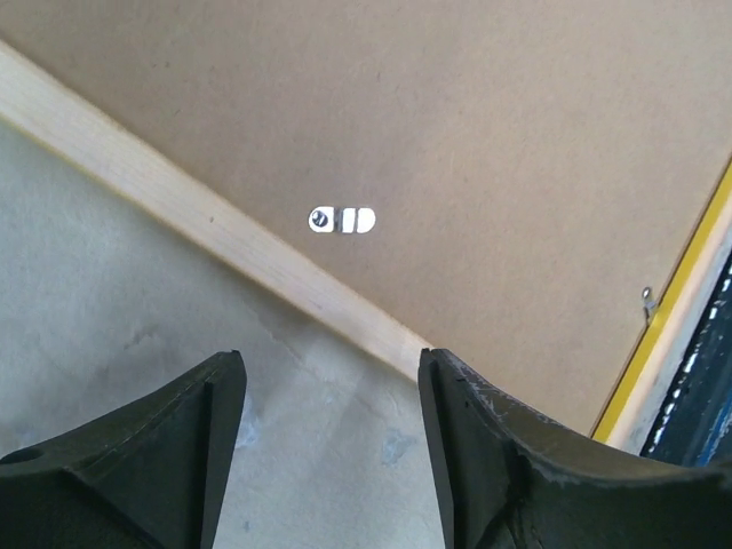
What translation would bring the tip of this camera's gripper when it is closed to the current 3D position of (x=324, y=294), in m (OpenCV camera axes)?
(-0.004, -0.020, 0.013)

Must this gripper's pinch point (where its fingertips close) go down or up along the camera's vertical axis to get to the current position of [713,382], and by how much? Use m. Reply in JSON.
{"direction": "down", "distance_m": 0.045}

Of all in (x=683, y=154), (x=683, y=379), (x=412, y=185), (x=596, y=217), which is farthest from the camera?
(x=683, y=379)

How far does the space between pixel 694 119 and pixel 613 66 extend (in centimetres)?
7.3

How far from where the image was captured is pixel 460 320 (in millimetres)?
200

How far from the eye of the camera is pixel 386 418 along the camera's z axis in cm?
20.1

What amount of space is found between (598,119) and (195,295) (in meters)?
0.191

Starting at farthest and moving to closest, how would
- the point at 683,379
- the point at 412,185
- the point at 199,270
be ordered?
the point at 683,379, the point at 412,185, the point at 199,270

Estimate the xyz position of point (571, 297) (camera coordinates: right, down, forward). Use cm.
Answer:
(9.7, 1.1, 23.2)

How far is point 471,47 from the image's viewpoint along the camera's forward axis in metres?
0.185

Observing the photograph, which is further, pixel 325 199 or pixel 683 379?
pixel 683 379

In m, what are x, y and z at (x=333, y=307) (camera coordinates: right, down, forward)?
(-0.011, 0.011, 0.164)

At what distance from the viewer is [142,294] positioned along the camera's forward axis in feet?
0.487

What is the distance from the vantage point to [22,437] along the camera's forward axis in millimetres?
138

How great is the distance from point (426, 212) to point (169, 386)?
0.112 metres

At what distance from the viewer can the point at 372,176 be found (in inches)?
6.75

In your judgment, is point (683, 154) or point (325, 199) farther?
point (683, 154)

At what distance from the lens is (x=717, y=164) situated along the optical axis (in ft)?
0.915

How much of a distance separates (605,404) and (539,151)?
140 millimetres

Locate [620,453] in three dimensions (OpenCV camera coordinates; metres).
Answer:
(0.039, 0.027, 0.075)

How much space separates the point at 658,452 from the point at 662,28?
0.800ft

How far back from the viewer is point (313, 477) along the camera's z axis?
18.8cm

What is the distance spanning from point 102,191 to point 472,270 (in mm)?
135

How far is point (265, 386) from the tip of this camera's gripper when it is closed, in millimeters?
38

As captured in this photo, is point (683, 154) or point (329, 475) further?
point (683, 154)

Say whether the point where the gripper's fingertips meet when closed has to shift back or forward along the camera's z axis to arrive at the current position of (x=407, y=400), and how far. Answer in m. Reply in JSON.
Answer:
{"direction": "forward", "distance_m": 0.057}

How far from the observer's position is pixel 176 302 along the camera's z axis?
15.4cm
